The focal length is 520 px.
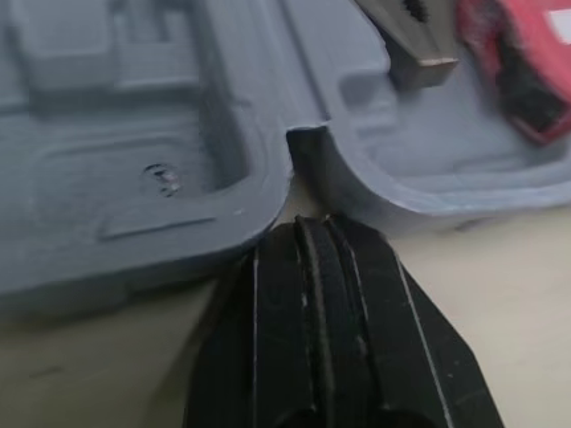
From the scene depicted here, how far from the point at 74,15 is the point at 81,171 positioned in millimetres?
28

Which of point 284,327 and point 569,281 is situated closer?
point 284,327

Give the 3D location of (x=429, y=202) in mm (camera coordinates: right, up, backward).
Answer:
(23, 2, -82)

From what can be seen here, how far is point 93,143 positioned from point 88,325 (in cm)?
3.2

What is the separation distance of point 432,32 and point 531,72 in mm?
22

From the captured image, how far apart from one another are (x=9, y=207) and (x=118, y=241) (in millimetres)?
29

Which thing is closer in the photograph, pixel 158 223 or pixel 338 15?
pixel 158 223

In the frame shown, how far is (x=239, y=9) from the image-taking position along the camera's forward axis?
0.095 meters

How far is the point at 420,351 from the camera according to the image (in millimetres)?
63

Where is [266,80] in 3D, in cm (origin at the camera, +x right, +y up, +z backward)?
(-0.3, 2.3, -8.8)

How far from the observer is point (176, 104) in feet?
0.320

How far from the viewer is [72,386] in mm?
85

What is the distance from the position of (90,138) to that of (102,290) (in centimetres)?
3.1

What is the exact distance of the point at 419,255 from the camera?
0.101 m

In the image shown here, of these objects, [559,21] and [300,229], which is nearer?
[300,229]

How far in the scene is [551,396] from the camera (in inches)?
3.63

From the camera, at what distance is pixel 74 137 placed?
0.306 feet

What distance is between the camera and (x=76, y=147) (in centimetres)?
9.3

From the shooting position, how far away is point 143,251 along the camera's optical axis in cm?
7.1

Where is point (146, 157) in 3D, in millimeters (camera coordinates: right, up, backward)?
(-26, 11, -95)

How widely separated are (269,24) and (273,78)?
14 millimetres
